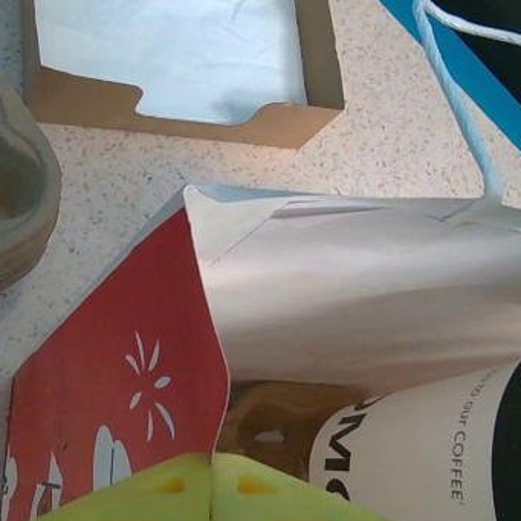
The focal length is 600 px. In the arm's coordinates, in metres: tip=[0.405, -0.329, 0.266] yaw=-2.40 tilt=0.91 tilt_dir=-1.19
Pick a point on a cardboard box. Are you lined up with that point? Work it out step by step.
Cardboard box: pixel (58, 97)
Going straight down, the gripper lands at: (74, 488)
Error right in the picture ≈ -0.004 m
Error up in the picture ≈ 0.216 m
Picture right, in the arm's axes = (cos(yaw), sin(yaw)) = (cos(-2.40), sin(-2.40)) = (-0.737, -0.675)
Picture up, in the arm's axes = (-sin(yaw), cos(yaw)) = (0.675, -0.737)
Move = error right × picture right + error up × picture up = -0.004 × (-0.737, -0.675) + 0.216 × (0.675, -0.737) = (0.149, -0.156) m
Target = tip + move = (0.405, -0.329) + (0.149, -0.156) = (0.554, -0.485) m
Distance to move = √(0.149² + (-0.156)²) = 0.216 m
Lined up (within 0.02 m)? 0.216 ≥ 0.02, so no
